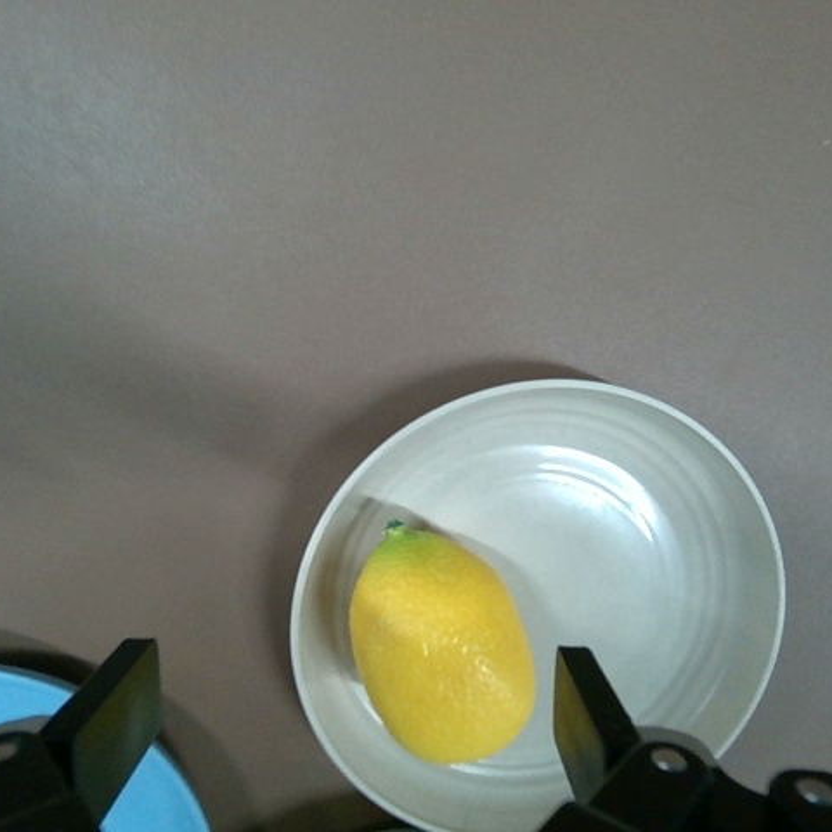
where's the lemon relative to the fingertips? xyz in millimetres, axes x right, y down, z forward (24, 16, 59)
